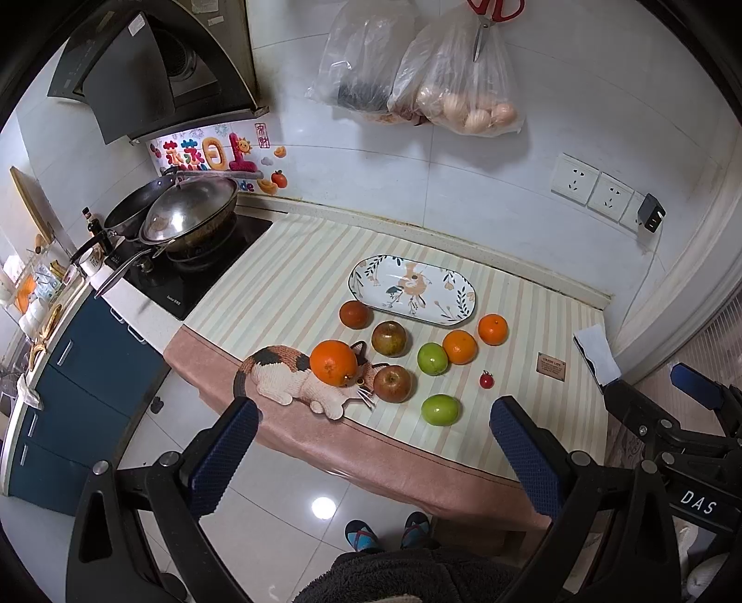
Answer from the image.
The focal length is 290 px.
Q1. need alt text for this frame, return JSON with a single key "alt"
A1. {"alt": "Wide-angle view of a kitchen with assorted fruit and a patterned plate on a striped tablecloth, with two dark gripper arms in the foreground."}

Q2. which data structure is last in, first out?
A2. A stack

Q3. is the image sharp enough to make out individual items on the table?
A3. Yes, the items on the table are clear and easy to tell apart.

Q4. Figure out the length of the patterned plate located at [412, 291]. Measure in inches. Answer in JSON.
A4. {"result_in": 11.2}

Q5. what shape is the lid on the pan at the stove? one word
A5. Round

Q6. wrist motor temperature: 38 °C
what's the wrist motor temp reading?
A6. 38 °C

